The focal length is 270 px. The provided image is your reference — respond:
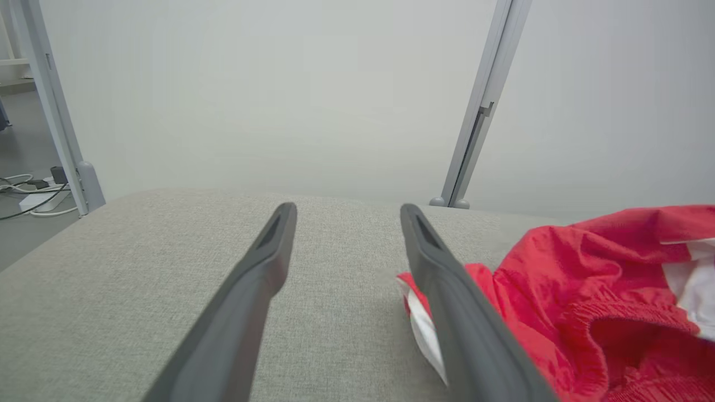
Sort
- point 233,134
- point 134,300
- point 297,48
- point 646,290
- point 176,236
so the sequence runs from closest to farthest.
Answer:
point 646,290
point 134,300
point 176,236
point 297,48
point 233,134

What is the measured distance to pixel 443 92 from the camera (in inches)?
24.51

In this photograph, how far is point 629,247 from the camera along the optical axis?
0.224 metres

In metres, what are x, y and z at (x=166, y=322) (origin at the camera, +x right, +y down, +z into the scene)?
(-0.152, 0.103, 0.214)

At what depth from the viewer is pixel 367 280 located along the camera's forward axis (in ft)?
0.889

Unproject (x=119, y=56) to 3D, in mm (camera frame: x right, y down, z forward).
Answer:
(-531, -312, 586)

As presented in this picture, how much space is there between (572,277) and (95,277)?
42.9cm

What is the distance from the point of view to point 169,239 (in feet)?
0.998

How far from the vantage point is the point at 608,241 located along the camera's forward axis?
0.227 m

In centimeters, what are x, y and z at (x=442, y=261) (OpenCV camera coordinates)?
(2.4, 1.8, 7.6)

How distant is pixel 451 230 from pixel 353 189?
39.6 centimetres

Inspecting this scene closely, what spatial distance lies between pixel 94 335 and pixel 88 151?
2.434 ft

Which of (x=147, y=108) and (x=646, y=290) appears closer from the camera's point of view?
(x=646, y=290)

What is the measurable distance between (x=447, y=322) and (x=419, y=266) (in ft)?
0.062

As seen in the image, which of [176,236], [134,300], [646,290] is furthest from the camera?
[176,236]

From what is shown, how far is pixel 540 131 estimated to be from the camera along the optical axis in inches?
25.90

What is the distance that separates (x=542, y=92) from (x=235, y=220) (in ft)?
2.274

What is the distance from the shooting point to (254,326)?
0.068 meters

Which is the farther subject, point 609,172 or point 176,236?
point 609,172

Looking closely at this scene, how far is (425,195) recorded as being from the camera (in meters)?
0.748

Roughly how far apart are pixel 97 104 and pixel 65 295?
0.632 m

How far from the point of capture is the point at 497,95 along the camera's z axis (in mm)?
623

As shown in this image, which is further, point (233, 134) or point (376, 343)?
point (233, 134)
